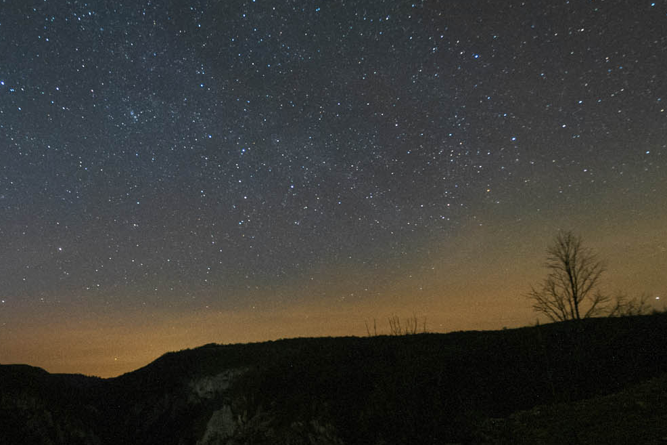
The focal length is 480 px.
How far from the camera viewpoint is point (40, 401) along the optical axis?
44.8 m

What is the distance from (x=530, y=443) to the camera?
1284 cm

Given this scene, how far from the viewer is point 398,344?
1546 inches

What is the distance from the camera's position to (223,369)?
66606 millimetres

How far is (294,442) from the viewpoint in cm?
2314

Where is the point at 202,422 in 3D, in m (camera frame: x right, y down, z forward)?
(-17.65, 26.69, 59.24)

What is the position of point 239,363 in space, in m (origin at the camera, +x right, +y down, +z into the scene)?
(-14.11, 20.76, 66.56)

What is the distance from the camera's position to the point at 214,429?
33.3 m

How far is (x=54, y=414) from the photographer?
4530 cm

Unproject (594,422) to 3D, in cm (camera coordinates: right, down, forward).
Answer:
(629, 516, 1335)

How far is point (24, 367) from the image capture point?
53.5 metres

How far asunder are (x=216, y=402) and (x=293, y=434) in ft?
142

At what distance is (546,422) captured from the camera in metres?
14.3
